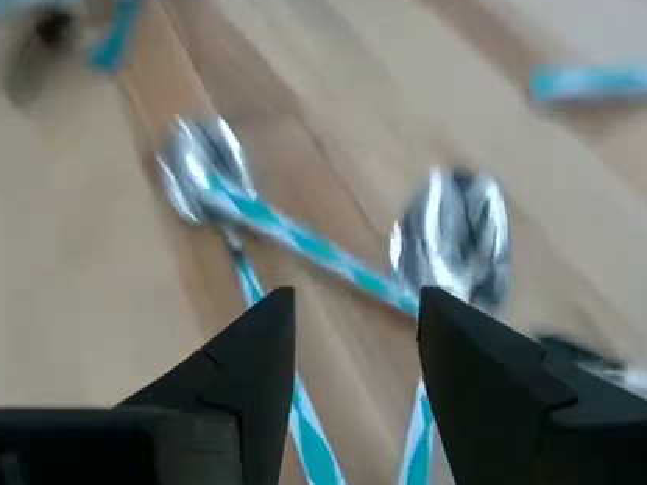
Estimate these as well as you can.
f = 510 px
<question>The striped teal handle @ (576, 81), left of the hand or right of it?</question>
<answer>Right</answer>
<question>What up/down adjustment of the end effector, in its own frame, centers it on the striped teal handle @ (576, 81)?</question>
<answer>Up by 3.5 centimeters</answer>
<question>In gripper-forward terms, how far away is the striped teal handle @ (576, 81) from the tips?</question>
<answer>13.4 centimeters</answer>
